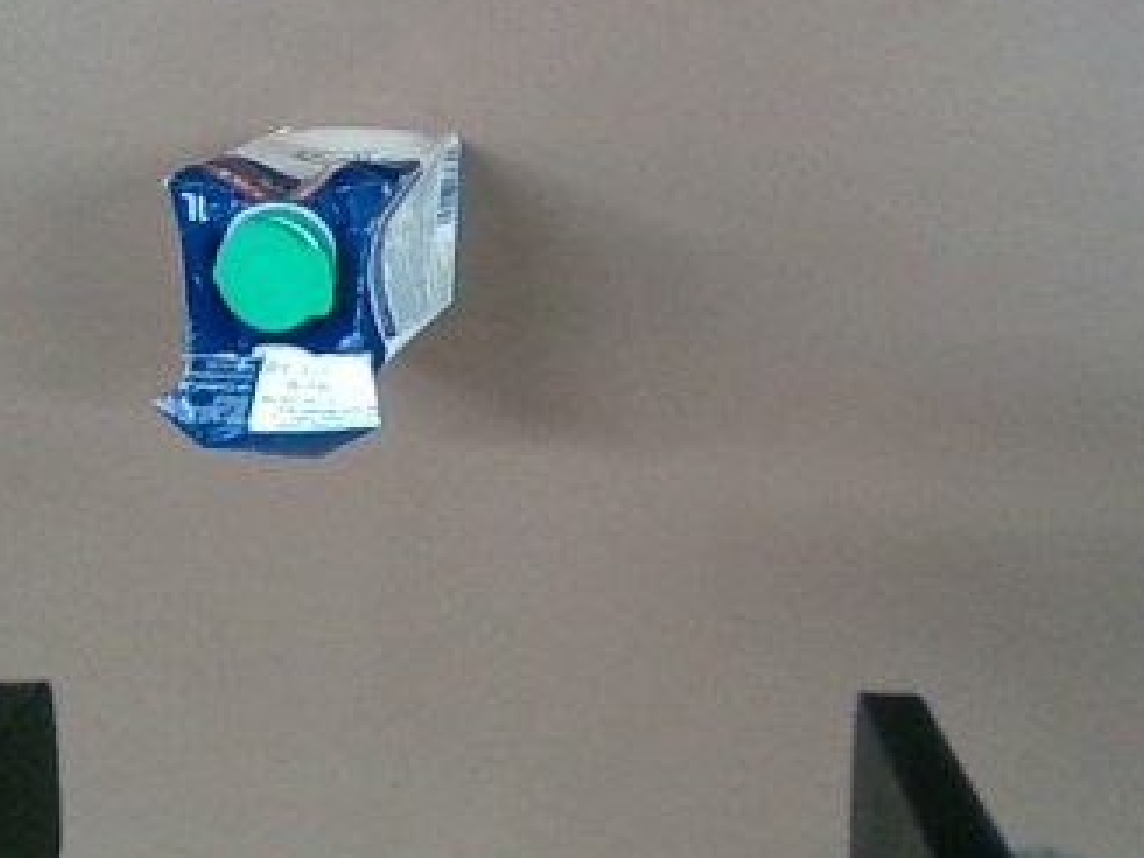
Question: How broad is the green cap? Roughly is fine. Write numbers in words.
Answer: three centimetres

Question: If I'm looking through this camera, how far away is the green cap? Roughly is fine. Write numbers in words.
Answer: thirty-six centimetres

